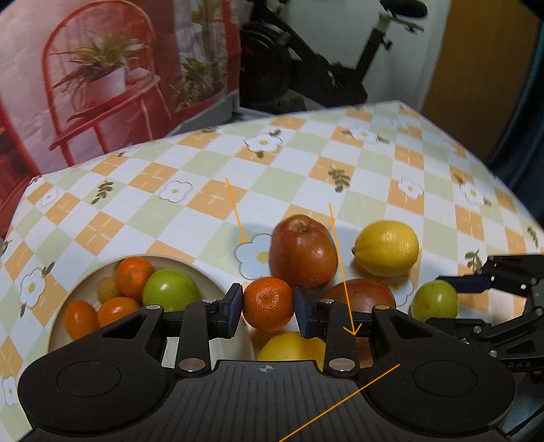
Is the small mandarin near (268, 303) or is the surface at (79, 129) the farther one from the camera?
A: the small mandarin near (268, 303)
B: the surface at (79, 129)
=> B
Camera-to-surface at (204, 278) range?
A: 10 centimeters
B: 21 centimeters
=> B
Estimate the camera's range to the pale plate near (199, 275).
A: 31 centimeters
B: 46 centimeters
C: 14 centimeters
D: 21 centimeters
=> D
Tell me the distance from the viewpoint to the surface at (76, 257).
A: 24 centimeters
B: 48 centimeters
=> A
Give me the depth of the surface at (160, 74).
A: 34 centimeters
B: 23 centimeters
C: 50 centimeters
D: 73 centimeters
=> D
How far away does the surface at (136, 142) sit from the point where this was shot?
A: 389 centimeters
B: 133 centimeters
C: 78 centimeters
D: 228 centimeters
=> C
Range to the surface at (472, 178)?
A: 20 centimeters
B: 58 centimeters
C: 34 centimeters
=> C
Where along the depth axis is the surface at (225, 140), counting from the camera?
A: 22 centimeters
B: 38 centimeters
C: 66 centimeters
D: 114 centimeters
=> B
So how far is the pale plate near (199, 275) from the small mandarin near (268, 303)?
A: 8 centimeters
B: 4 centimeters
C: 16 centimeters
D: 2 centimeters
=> A
